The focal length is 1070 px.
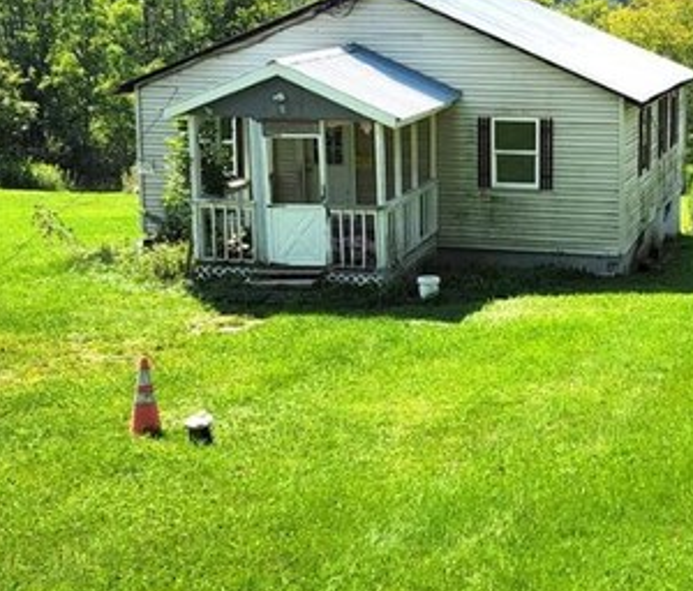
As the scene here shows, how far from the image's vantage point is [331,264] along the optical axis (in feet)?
50.4

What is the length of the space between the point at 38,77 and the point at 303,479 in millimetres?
41869

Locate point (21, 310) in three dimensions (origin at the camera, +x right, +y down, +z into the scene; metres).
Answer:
(-4.07, 0.14, 14.40)

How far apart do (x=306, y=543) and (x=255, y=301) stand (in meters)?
7.42

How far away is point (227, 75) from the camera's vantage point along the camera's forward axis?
59.0 feet

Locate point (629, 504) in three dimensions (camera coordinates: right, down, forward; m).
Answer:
(1.99, 1.46, 7.51)

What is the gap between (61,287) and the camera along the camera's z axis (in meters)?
15.7

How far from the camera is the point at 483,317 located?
13385mm

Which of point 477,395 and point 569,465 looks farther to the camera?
point 477,395

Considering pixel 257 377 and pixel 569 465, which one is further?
pixel 257 377

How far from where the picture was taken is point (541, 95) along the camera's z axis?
16266mm

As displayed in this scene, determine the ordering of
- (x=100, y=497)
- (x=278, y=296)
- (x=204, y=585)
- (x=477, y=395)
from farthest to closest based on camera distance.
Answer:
1. (x=278, y=296)
2. (x=477, y=395)
3. (x=100, y=497)
4. (x=204, y=585)

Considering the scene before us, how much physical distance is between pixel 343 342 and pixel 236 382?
168cm

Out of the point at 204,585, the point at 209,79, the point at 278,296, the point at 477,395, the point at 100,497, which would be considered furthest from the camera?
the point at 209,79

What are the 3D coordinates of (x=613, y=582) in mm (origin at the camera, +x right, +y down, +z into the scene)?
(1596, 1709, 6455)

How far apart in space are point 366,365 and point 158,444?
2.77 m

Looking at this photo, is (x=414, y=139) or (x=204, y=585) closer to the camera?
(x=204, y=585)

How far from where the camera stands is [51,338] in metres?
13.1

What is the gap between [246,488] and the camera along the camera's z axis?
8278mm

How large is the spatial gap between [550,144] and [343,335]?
5708 mm

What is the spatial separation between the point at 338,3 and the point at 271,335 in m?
6.96

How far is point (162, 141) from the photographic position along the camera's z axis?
61.4 ft

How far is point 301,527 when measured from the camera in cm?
752
